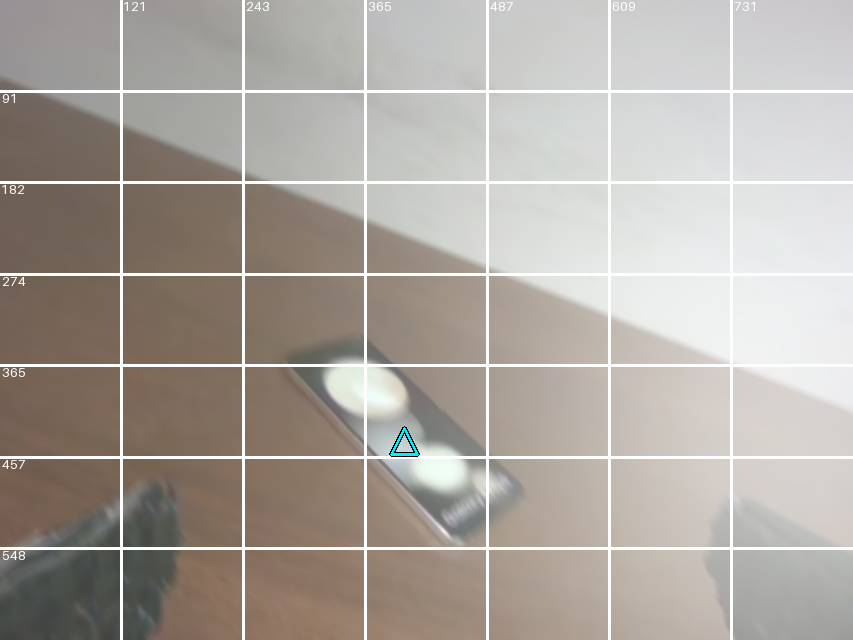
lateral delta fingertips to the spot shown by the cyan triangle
left: 1.2 in
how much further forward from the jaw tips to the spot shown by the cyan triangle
8.5 in
